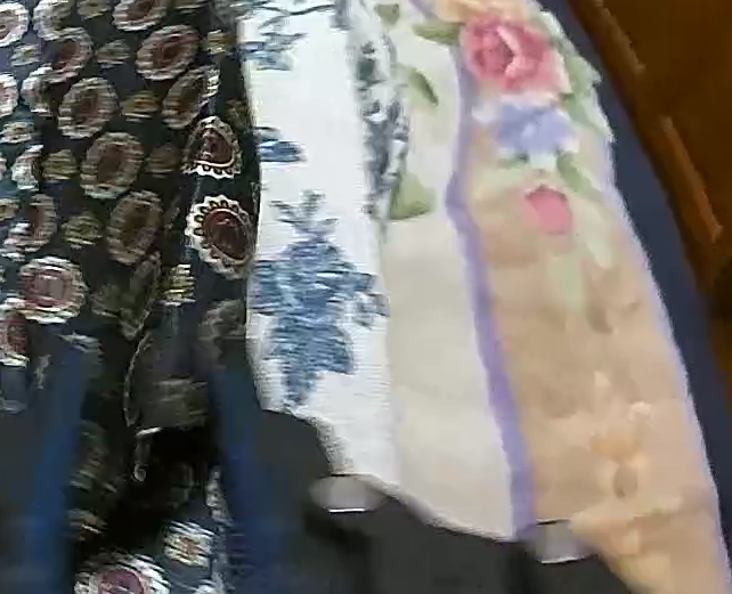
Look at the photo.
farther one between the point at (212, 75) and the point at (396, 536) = point at (212, 75)
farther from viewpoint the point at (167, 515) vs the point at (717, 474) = point at (717, 474)
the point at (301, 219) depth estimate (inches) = 6
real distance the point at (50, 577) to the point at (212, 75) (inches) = 5
